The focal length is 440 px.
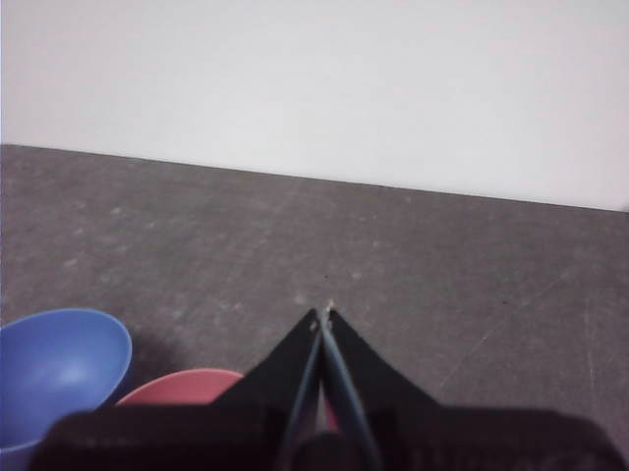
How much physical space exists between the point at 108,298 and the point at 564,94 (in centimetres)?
70.4

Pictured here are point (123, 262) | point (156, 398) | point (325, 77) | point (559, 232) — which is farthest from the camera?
point (325, 77)

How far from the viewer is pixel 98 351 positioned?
1.376 feet

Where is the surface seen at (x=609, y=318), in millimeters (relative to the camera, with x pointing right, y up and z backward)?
(338, -100, -524)

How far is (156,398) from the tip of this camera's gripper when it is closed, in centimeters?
27.8

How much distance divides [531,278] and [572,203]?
0.853 feet

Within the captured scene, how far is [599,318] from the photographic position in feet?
1.718

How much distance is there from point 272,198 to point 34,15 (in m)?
0.531

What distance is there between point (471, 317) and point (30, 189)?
736 millimetres

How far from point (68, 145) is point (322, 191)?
0.543 m

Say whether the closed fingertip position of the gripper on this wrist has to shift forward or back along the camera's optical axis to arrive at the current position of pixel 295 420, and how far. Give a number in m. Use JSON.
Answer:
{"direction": "back", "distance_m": 0.049}

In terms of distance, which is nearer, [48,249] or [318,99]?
[48,249]

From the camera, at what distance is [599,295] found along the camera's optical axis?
0.558 metres

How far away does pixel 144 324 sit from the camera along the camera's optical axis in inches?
19.87

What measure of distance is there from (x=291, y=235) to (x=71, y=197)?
0.384 m

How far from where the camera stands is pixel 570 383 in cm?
44.6

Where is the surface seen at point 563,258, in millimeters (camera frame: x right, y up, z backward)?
(338, -34, -624)

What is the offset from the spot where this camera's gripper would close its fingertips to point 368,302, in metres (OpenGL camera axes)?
(0.056, -0.058, -0.407)

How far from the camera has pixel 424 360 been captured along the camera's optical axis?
0.468 m

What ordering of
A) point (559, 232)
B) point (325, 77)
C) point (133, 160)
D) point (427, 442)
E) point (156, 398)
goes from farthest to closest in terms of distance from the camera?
point (133, 160) > point (325, 77) > point (559, 232) > point (156, 398) > point (427, 442)

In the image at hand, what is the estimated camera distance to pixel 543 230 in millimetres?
687

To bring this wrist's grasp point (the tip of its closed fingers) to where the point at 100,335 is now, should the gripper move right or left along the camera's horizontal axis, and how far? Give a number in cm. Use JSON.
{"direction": "left", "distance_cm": 20.7}

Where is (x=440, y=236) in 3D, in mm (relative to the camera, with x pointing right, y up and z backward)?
(178, -4, -666)

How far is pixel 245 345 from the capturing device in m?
0.481

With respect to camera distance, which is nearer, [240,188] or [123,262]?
[123,262]

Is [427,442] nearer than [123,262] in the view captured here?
Yes

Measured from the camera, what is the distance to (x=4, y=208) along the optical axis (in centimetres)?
70.9
